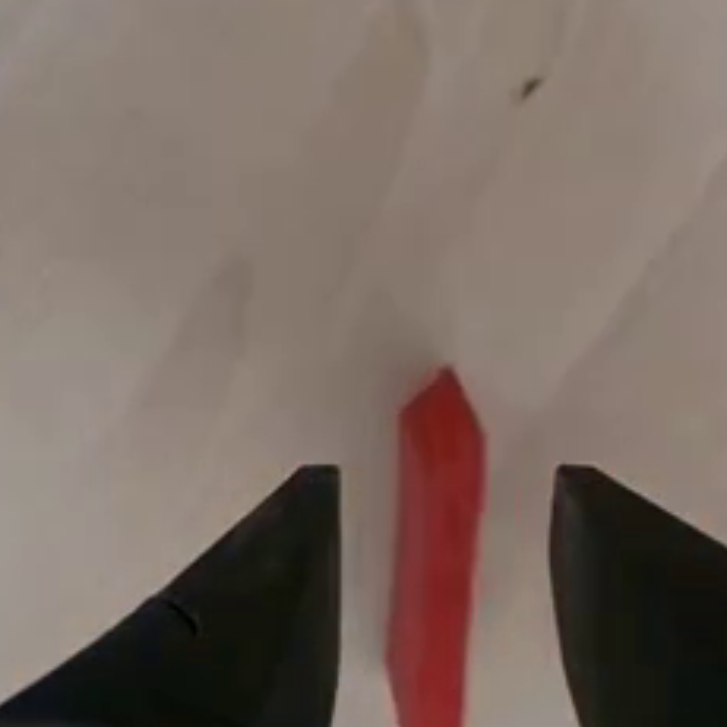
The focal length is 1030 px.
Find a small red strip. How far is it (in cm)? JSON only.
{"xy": [431, 557], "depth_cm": 13.5}
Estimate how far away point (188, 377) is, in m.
0.133
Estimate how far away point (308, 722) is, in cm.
8.2
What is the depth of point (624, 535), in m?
0.084
